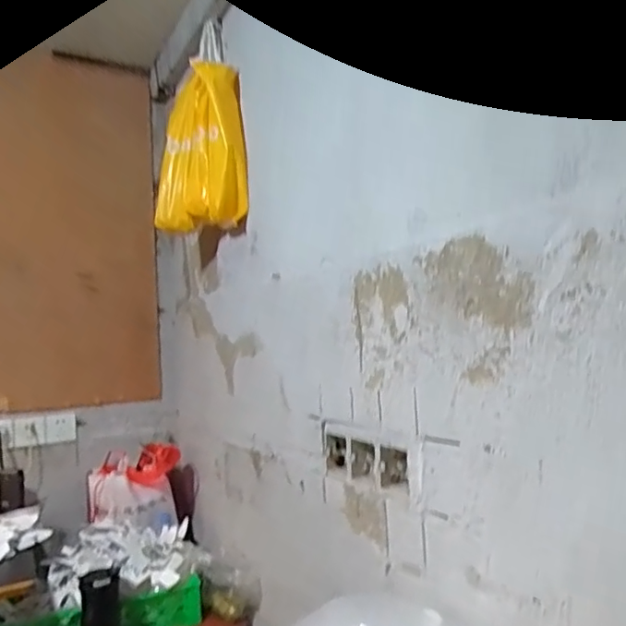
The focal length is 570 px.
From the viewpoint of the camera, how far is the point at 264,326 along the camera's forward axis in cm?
130.5

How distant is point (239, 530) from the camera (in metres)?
1.480

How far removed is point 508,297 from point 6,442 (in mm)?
1564

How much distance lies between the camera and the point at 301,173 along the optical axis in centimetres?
112.0

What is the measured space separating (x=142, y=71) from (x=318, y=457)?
63.70 inches

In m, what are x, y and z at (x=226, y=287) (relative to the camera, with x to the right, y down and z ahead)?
(-0.230, -0.068, 1.508)

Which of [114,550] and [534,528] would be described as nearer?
[534,528]

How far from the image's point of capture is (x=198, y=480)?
5.565ft

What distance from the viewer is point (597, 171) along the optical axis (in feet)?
1.936

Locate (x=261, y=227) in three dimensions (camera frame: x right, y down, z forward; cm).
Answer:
(-11.9, -19.9, 131.7)

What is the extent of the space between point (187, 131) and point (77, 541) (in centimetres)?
110.7

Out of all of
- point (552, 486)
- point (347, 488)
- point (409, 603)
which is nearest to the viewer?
point (552, 486)

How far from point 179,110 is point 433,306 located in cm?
101.8

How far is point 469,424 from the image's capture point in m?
0.758

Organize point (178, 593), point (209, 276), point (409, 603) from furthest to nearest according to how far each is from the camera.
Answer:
1. point (209, 276)
2. point (178, 593)
3. point (409, 603)

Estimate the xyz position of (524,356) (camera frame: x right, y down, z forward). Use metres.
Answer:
(0.254, 0.053, 0.677)

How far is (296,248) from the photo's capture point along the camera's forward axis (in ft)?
3.787

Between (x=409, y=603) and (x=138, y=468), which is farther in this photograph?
(x=138, y=468)

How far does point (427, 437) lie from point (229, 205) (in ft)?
2.651

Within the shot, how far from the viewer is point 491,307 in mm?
716

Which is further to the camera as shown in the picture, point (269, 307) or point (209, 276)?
point (209, 276)

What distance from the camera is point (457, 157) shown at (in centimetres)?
76.8

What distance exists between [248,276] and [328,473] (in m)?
0.532
